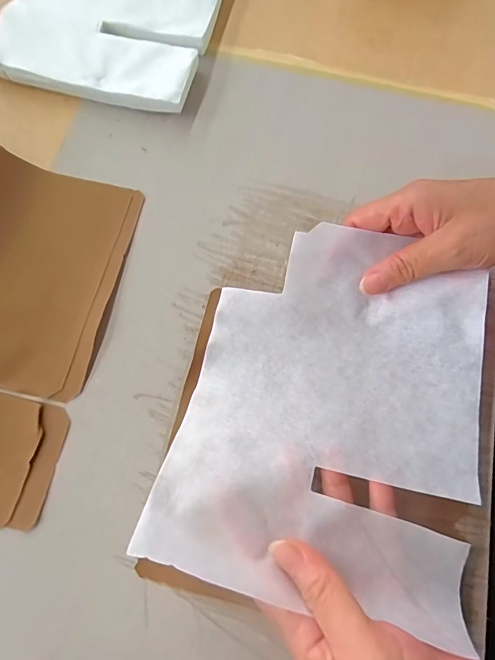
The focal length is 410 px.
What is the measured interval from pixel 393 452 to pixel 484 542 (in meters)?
0.087

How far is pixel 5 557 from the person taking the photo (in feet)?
0.813

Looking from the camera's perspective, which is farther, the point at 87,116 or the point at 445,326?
the point at 87,116

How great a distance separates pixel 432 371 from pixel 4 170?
1.120 feet

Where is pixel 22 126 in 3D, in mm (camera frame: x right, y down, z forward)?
(-185, -168, 330)

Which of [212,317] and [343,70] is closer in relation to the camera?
[212,317]

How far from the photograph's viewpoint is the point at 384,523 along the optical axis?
0.753ft

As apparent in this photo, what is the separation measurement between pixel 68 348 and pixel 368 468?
0.209 meters

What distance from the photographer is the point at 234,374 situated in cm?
27.3

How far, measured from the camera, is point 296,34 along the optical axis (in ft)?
1.201

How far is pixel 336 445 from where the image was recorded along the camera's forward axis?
243 mm

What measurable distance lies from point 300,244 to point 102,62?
0.235 m

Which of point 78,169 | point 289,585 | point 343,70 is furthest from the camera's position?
point 343,70

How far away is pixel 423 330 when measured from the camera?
261mm

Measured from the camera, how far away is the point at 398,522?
0.753 ft

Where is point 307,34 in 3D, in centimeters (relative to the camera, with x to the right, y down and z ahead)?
(5.5, -27.3, 36.5)

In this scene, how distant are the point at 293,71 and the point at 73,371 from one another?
0.313 metres

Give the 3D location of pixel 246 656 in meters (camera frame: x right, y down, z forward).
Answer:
(-0.001, 0.183, 0.238)

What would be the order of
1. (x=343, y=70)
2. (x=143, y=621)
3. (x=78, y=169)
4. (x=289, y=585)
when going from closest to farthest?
(x=289, y=585), (x=143, y=621), (x=78, y=169), (x=343, y=70)

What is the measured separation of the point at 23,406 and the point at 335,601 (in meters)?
0.216

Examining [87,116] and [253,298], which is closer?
[253,298]

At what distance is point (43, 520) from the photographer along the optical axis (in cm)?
25.5

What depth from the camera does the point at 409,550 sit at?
22.6cm
